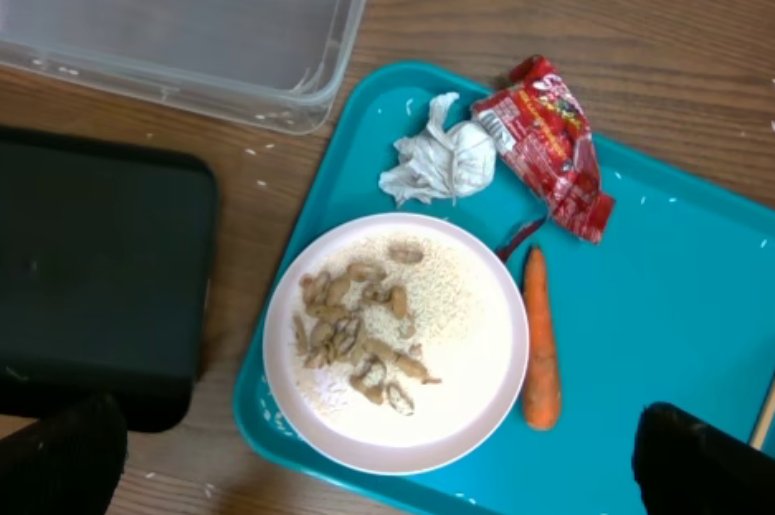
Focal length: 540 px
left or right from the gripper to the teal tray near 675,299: right
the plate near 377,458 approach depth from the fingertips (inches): 8.0
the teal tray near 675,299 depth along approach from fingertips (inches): 10.7
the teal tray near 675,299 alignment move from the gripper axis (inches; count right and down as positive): 8.7, 5.9
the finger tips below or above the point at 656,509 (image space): above
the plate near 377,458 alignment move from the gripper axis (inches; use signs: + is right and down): -0.1, 9.5
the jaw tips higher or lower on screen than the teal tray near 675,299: lower
